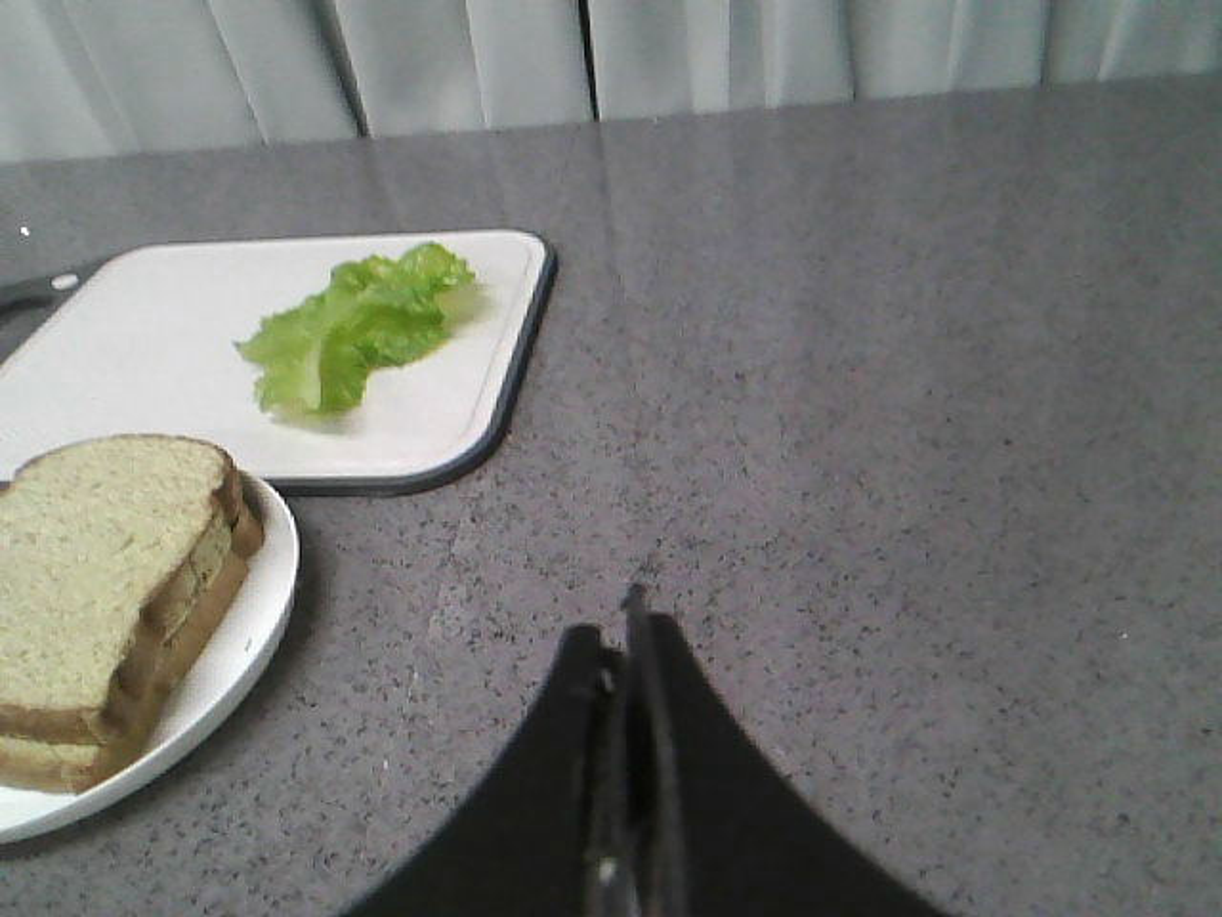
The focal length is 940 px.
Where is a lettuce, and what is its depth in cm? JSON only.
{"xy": [358, 331], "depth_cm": 50.7}
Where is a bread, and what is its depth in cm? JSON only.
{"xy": [96, 575], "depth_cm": 35.4}
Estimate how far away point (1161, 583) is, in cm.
34.4
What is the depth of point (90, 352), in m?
0.55
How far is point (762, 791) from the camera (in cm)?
7.6
